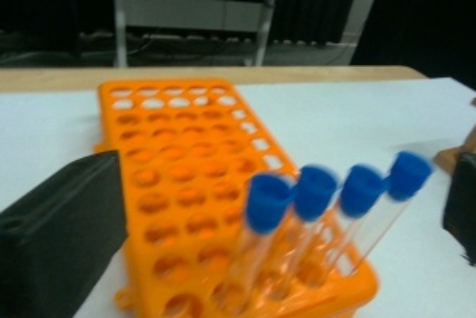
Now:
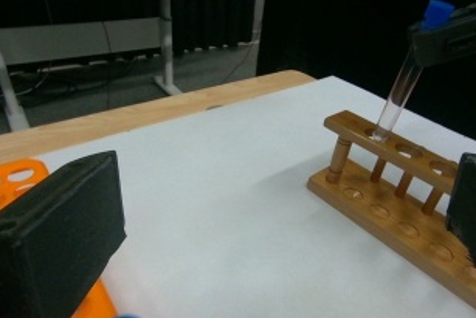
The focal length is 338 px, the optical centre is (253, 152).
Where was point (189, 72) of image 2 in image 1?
[276, 61]
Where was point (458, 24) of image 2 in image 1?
out of view
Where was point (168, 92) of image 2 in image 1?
hidden
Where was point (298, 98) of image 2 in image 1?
[418, 89]
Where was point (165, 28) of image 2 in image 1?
[266, 15]
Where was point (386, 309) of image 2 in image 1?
out of view
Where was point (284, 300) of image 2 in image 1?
[421, 235]
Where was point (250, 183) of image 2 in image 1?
[382, 146]
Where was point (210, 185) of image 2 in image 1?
[347, 139]
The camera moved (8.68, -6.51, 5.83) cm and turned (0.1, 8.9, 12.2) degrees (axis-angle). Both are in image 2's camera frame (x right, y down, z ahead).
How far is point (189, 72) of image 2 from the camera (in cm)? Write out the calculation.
Match in image 1: (276, 61)
Lens distortion: small
Corrected for the turn = (276, 61) rotated by (-0.1, -8.9, -12.2) degrees = (204, 64)
Disparity in x = 204 - 189 = 15 px
Pixels from centre = 204 - 253 = -49 px
Depth = (focal length × move right - pixels from centre × move ahead) / disparity = (338 × 8.68 - (-49) × 5.83) / 15 = (2933.84 - (-285.67)) / 15 = 3219.51 / 15 = 214.6 cm
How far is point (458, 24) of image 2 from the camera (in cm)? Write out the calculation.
Match in image 1: out of view, so can't triangulate
Estimated depth ≈ 21.7 cm
